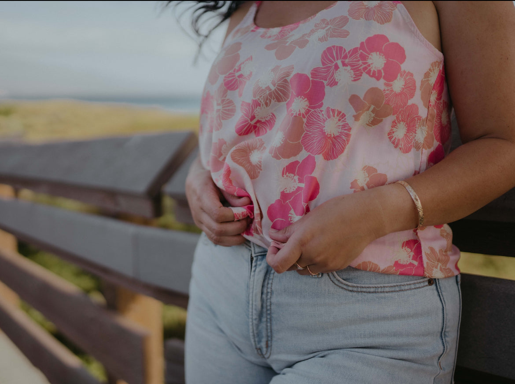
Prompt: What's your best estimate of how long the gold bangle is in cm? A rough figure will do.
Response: About 6 centimetres, I think.

